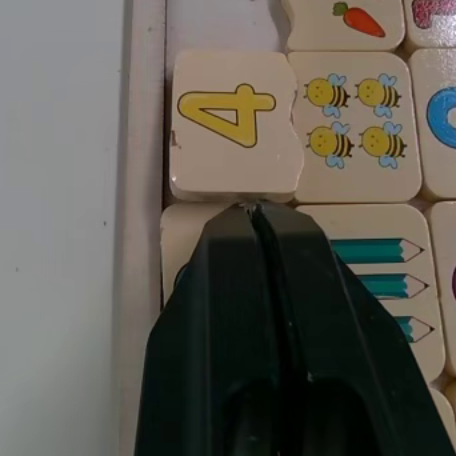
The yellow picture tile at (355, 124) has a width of 27 mm.
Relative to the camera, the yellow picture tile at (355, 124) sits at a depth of 116 mm.
